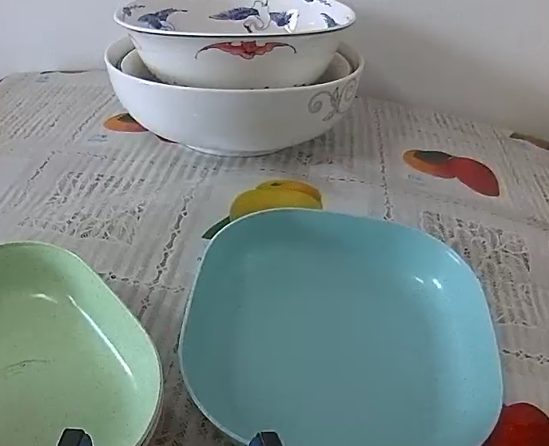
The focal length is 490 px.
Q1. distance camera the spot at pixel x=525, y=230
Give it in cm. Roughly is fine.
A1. 33

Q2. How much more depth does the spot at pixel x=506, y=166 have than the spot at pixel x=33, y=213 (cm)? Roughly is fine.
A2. 11

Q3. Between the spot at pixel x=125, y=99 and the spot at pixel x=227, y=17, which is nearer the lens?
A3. spot at pixel x=125, y=99

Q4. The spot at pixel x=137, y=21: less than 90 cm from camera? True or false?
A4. true

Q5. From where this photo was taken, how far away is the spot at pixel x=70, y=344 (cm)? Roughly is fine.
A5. 21

